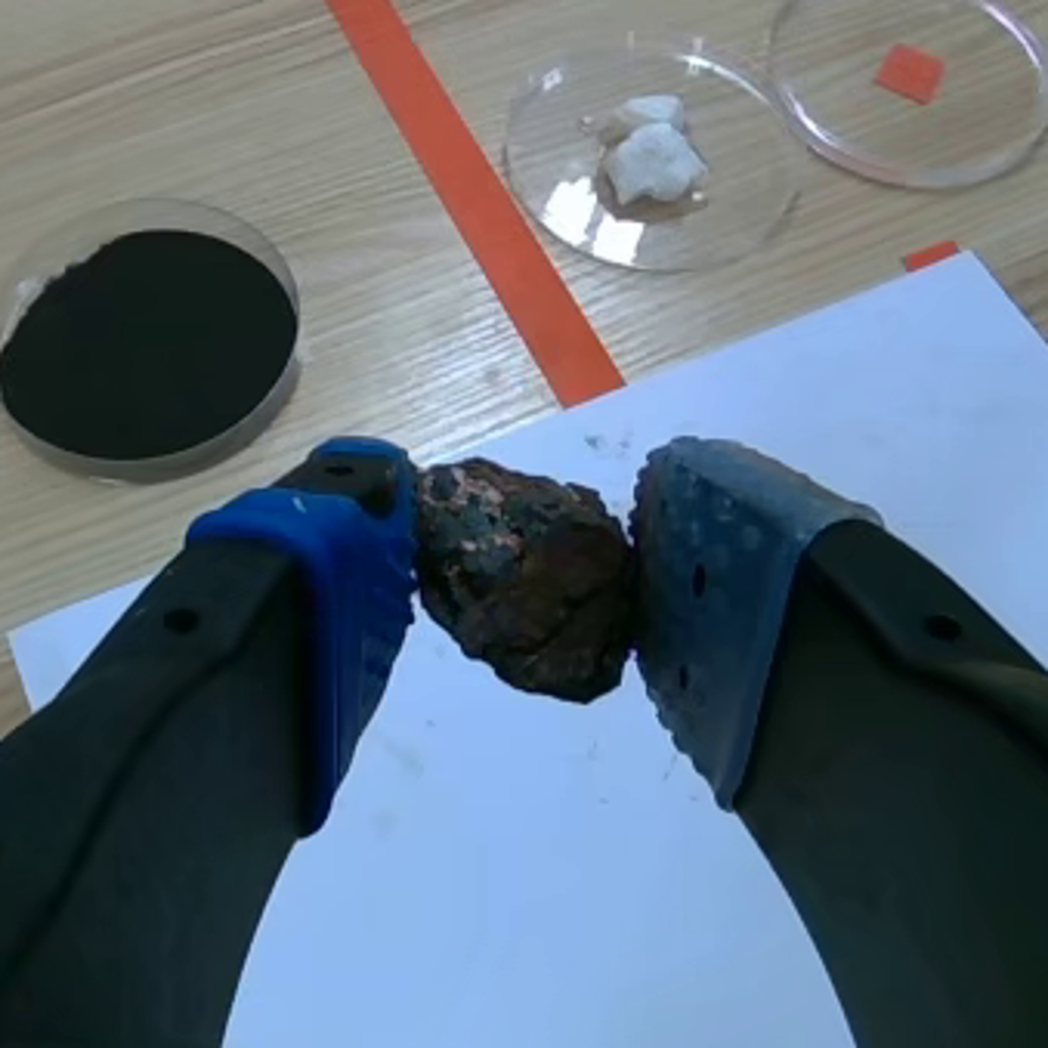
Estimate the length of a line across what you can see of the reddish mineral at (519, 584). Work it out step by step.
Actual span ~ 2.6 cm
Edges: (504, 680), (538, 476)
Apparent span = sqrt((538 - 504)**2 + (680 - 476)**2) = 207 px
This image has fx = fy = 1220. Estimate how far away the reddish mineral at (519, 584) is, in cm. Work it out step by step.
Distance = focal length * actual span / apparent span = 1220 * 2.6 / 207 = 15.3 cm
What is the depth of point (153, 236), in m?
0.359
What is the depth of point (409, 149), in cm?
37.8
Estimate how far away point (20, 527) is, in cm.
31.8
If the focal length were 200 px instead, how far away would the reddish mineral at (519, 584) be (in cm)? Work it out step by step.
Distance = focal length * actual span / apparent span = 200 * 2.6 / 207 = 2.5 cm
